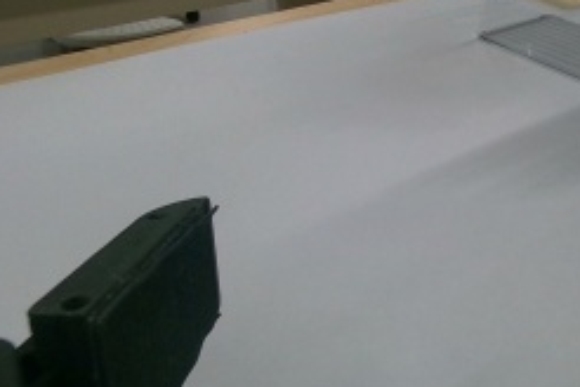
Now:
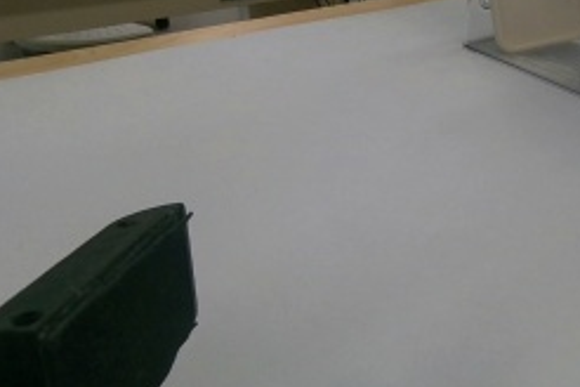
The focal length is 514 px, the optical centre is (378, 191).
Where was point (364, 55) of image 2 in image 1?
[377, 49]
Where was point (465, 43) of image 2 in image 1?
[481, 34]
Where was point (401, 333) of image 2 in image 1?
[395, 340]
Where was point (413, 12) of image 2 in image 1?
[431, 2]
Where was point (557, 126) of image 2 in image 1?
[573, 120]
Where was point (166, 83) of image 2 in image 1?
[179, 82]
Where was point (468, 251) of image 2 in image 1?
[469, 254]
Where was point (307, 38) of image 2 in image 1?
[321, 33]
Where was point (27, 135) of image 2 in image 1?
[43, 137]
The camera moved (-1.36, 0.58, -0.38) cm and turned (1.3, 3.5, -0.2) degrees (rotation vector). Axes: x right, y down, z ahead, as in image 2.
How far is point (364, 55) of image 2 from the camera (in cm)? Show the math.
Same point in image 1: (377, 49)
Lens distortion: small
With the camera's turn undone = (377, 49) rotated by (-1.3, -3.5, 0.2) degrees = (346, 61)
Parallax in x = 346 - 364 = -18 px
Pixels from centre = 346 - 378 = -32 px
Depth = (focal length × move right - pixels from centre × move ahead) / parallax = (514 × (-1.36) - (-32) × (-0.38)) / (-18) = (-699.04 - 12.16) / (-18) = -711.2 / (-18) = 39.5 cm
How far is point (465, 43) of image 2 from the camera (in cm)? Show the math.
Same point in image 1: (481, 34)
Lens distortion: small
With the camera's turn undone = (481, 34) rotated by (-1.3, -3.5, 0.2) degrees = (449, 49)
Parallax in x = 449 - 465 = -16 px
Pixels from centre = 449 - 378 = 71 px
Depth = (focal length × move right - pixels from centre × move ahead) / parallax = (514 × (-1.36) - 71 × (-0.38)) / (-16) = (-699.04 - (-26.98)) / (-16) = -672.06 / (-16) = 42.0 cm
